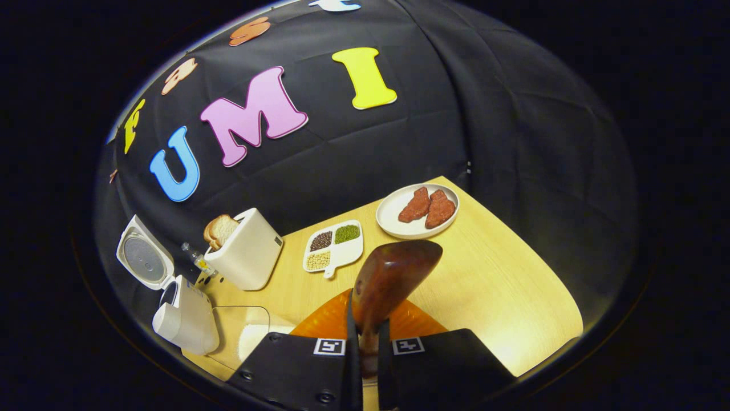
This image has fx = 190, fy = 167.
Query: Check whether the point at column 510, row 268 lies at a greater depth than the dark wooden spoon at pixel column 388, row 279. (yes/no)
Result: yes
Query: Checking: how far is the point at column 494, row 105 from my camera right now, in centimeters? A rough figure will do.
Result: Approximately 42 cm.
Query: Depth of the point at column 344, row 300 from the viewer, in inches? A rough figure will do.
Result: 5 in, roughly.
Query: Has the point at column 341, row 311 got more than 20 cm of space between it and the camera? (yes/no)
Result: no
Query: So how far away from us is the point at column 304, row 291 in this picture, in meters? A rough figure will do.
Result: Depth: 0.34 m.
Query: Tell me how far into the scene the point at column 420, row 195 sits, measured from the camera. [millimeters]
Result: The camera is 455 mm from the point at column 420, row 195.
